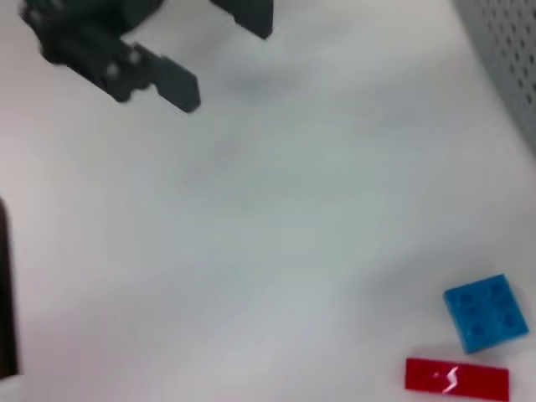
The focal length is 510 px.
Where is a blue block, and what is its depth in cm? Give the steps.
Pixel: (484, 310)
Edges: (455, 324), (515, 300)
Span in the image = √((515 − 455)² + (324 − 300)²) = 65 px
Actual span ≈ 3.2 cm
Depth = focal length × actual span / span in the image = 510 × 3.2 / 65 = 25.1 cm
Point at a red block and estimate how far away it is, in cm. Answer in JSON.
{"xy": [429, 376], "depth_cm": 25.4}
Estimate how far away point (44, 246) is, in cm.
33.3
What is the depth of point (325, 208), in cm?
30.9
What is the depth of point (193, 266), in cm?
30.9
